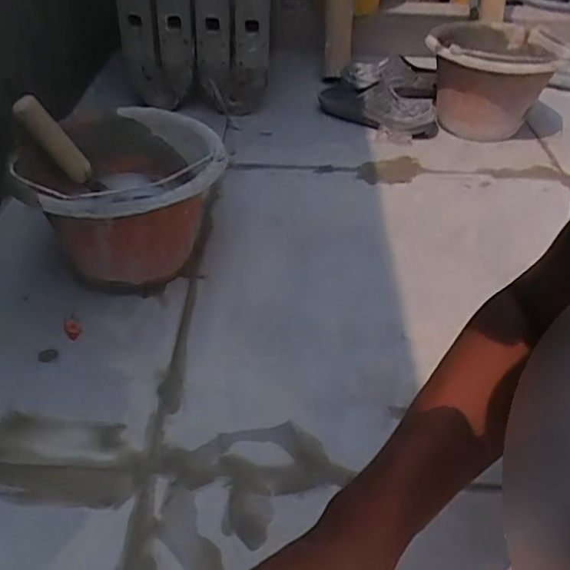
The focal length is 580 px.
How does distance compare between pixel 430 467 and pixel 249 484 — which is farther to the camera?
pixel 249 484

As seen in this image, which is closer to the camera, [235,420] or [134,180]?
[235,420]

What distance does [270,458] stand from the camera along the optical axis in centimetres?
56.4

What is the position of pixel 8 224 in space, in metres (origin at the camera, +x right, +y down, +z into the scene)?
(-0.317, -0.069, 0.649)

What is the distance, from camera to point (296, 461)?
1.840ft

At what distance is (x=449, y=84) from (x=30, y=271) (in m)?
0.87

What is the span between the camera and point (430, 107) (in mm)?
1165

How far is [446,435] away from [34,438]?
0.41 meters

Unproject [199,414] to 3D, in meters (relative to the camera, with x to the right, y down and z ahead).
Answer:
(-0.089, 0.135, 0.599)

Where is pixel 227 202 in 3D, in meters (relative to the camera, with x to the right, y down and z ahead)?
(-0.088, -0.126, 0.871)

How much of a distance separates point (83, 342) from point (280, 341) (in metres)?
0.23

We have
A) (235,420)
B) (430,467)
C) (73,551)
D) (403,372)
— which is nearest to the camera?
(430,467)

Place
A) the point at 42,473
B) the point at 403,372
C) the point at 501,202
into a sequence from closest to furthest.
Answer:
the point at 42,473 < the point at 403,372 < the point at 501,202

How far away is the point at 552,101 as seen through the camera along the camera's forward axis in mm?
1189

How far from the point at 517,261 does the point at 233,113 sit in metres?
0.62

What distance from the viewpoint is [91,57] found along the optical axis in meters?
0.82

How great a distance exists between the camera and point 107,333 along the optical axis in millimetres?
670

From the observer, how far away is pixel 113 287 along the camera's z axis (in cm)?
70.1

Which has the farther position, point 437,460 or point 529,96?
point 529,96

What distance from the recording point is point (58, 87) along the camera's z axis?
36.78 inches

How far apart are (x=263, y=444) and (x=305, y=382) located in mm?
96

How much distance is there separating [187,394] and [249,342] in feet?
0.35

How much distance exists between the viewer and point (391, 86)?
1222 millimetres
